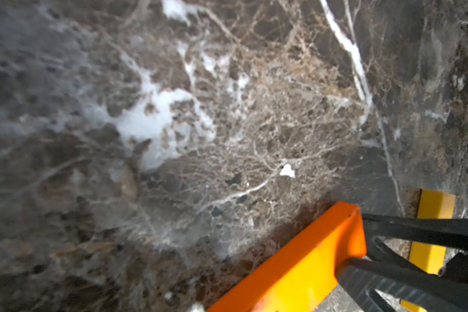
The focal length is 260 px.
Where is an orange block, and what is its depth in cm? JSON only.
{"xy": [291, 282], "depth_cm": 11.1}
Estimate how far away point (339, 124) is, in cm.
13.9
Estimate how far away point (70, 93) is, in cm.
7.2
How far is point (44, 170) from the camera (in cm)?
7.1
